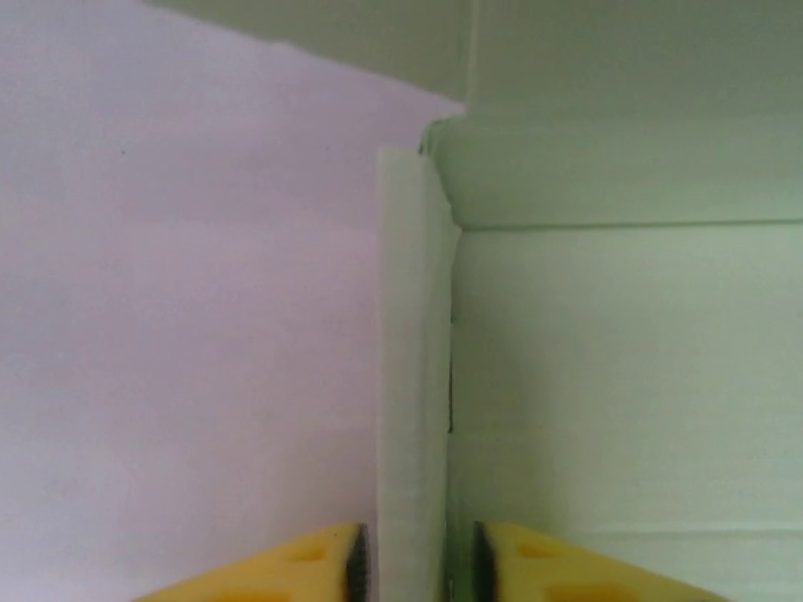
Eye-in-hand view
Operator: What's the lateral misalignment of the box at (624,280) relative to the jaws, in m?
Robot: right by 0.034 m
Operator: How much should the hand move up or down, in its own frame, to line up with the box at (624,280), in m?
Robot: up by 0.040 m
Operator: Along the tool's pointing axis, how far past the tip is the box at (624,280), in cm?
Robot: 2.1 cm
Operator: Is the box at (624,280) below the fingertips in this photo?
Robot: no
